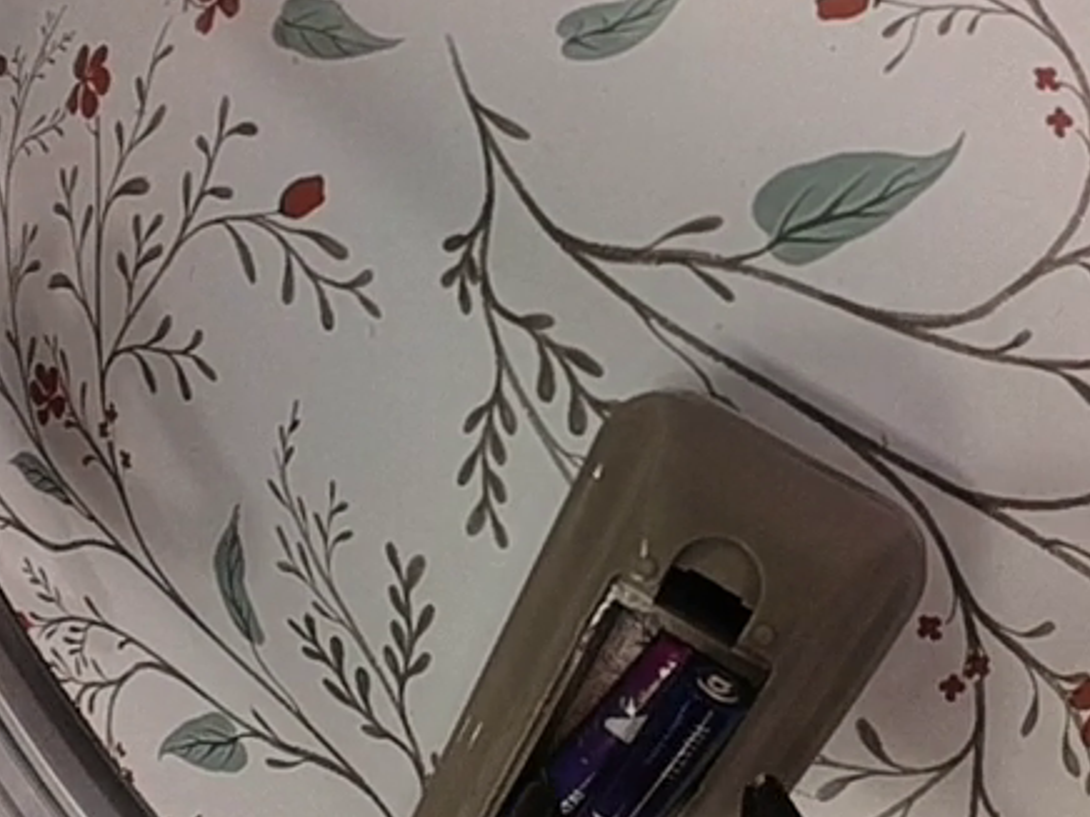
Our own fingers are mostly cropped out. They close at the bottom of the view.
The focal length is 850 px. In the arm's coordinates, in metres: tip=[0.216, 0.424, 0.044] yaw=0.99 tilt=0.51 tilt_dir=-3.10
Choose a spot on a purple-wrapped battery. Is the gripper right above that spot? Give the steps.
Purple-wrapped battery: pixel (698, 708)
Going straight down, the gripper lands at: (679, 764)
Offset right in the picture ≈ 0.002 m
Offset up in the picture ≈ 0.007 m
Picture right, in the arm's axes = (cos(yaw), sin(yaw)) = (cos(0.99), sin(0.99)) = (0.549, 0.836)
Picture up, in the arm's axes = (-sin(yaw), cos(yaw)) = (-0.836, 0.549)
Move = offset right * picture right + offset up * picture up = 0.002 * (0.549, 0.836) + 0.007 * (-0.836, 0.549) = (-0.005, 0.006) m
Target = tip + move = (0.216, 0.424) + (-0.005, 0.006) = (0.211, 0.430) m
Length of the move = sqrt((-0.005)^2 + 0.006^2) = 0.008 m
Lined up (within 0.02 m)? 0.008 < 0.02, so yes
